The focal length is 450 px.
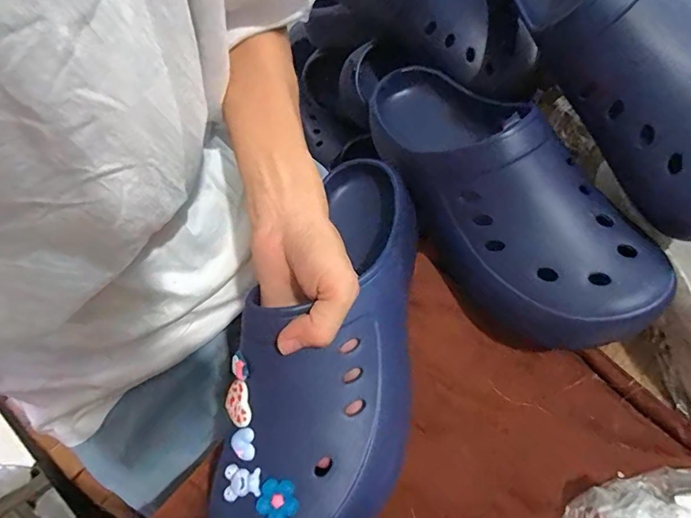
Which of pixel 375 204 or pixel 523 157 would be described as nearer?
pixel 523 157

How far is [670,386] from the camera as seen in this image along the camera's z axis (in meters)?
0.346

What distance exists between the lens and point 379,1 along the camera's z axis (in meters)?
0.418

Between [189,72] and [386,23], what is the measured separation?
235mm

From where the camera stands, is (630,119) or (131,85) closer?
(131,85)

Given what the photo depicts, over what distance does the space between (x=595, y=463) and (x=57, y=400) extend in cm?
47.2

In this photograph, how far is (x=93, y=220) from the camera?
0.284 m

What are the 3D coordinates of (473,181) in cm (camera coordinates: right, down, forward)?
(8.9, -5.3, 30.7)

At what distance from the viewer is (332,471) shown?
10.78 inches

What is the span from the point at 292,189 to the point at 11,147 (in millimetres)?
142

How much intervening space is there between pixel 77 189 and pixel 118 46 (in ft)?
0.277

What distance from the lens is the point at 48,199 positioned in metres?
0.253

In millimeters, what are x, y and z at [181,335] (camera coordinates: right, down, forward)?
(-155, 72, 436)

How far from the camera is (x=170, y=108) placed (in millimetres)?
270

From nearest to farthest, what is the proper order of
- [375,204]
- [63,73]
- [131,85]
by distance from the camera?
[63,73]
[131,85]
[375,204]

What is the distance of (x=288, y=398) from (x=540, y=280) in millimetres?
182

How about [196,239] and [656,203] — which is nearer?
[656,203]

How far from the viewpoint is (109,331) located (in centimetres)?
39.8

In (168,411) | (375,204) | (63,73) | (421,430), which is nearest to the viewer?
(63,73)

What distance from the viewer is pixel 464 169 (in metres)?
0.310

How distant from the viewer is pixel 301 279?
0.883 ft

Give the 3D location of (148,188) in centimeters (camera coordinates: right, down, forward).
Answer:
(-12.4, -4.4, 29.1)

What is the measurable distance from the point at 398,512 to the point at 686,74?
344 mm
